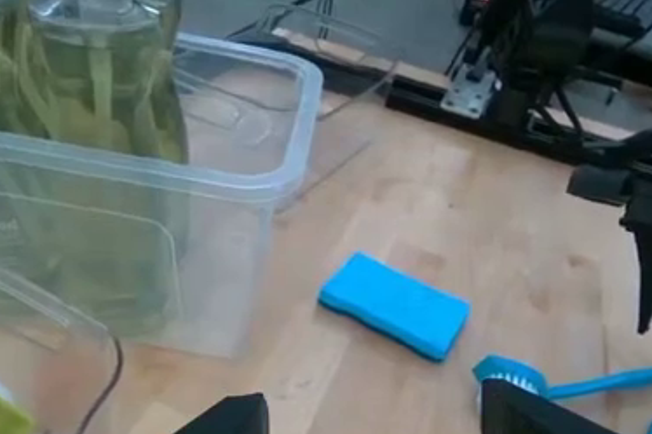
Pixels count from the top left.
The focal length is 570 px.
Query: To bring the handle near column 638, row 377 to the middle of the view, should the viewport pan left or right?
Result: right
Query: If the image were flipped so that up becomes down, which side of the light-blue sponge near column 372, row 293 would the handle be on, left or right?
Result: right
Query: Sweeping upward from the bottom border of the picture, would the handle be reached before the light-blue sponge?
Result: yes
